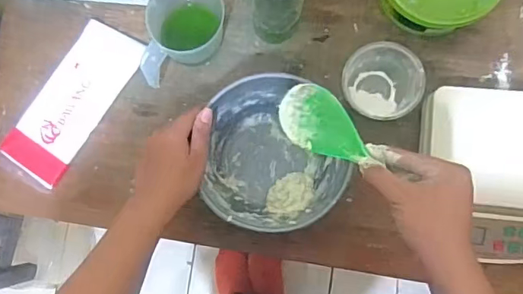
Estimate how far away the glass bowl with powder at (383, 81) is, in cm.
66.5
